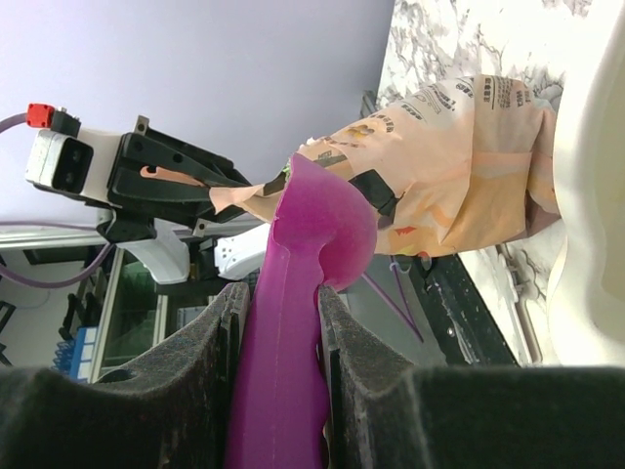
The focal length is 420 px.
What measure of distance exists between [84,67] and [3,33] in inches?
4.57

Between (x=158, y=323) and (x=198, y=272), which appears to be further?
(x=158, y=323)

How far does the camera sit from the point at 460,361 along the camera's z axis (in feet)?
1.674

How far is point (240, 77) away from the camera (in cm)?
73.2

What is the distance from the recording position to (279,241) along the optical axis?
0.534 feet

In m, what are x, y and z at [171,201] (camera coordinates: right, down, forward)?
(-0.119, -0.027, 0.352)

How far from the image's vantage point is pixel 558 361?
35.2cm

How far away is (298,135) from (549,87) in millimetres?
543

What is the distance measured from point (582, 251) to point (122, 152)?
1.050ft

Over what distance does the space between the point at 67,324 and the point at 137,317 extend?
45.0 centimetres

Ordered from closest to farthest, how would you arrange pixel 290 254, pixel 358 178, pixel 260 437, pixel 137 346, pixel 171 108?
1. pixel 260 437
2. pixel 290 254
3. pixel 358 178
4. pixel 171 108
5. pixel 137 346

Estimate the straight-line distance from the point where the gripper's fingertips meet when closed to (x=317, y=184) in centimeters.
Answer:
5.6

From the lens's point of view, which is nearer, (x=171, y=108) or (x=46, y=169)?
(x=46, y=169)

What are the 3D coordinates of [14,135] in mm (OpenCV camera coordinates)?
(-527, -175, 724)

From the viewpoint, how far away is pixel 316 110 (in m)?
0.803

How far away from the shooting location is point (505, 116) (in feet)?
0.976

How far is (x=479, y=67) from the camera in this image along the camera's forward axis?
17.15 inches

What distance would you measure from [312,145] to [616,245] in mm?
168

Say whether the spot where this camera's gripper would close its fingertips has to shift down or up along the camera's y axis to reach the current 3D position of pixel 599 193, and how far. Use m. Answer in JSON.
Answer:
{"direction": "up", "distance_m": 0.036}

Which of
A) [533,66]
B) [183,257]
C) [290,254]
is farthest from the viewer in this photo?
[183,257]

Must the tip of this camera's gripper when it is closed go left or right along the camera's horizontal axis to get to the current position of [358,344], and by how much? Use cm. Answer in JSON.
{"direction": "right", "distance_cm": 2.0}

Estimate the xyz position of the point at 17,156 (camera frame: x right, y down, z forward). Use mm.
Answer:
(-542, -142, 753)

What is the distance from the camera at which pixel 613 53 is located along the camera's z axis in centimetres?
13.1

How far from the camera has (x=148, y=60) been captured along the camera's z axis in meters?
0.686

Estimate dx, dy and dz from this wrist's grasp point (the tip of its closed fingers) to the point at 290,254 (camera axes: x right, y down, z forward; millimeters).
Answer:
(2, -13, 6)

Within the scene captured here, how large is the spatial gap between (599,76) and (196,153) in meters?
0.318

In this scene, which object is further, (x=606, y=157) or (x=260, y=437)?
(x=606, y=157)
